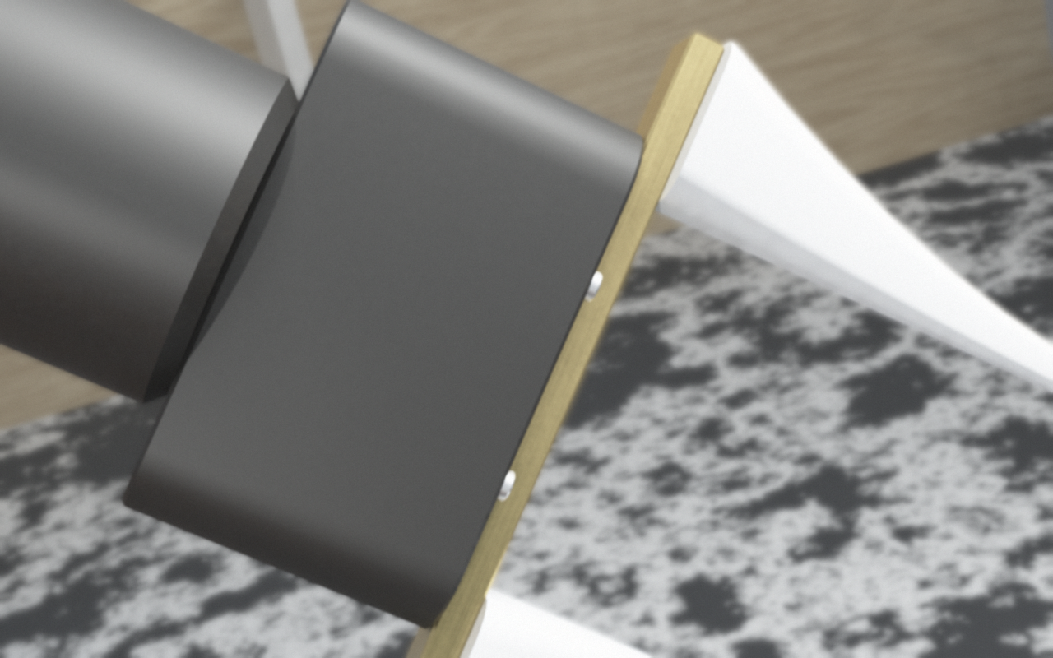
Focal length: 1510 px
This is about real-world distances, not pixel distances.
Straight-line distance, the point at [778, 90] to the point at [0, 353]: 1.82 metres.
As the crow flies, the point at [462, 539] to the point at [1029, 39] is 3.61 metres.
From the lens, the point at [0, 353] is about 3.24 metres away.
The point at [778, 90] is at a depth of 3.46 metres.
In the real scene, the point at [839, 594] and the point at [548, 150] are separated by 1.72 metres, point to point.
From where the picture was taken, the point at [1029, 39] is about 3.57 metres away.
The distance between the lens and the point at [548, 150] is 0.23 metres.
Of the point at [839, 594] and the point at [462, 539], the more distant from the viewpoint is the point at [839, 594].
